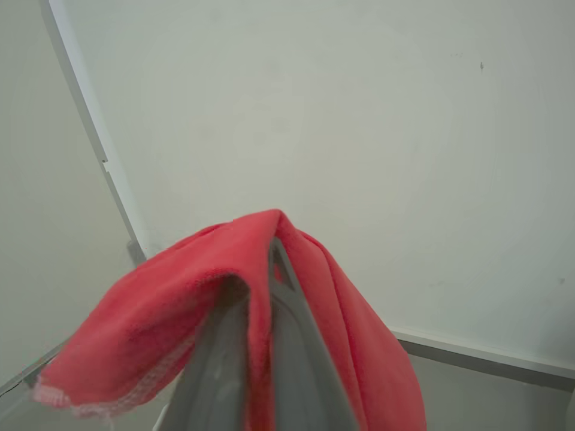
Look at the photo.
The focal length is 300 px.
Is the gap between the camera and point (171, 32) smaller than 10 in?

no

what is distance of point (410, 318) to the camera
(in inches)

about 24.4 in

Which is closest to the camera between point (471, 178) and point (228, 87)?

point (471, 178)

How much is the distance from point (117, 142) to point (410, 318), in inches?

about 36.5 in

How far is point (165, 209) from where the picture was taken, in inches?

about 34.3 in

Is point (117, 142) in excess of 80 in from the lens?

no

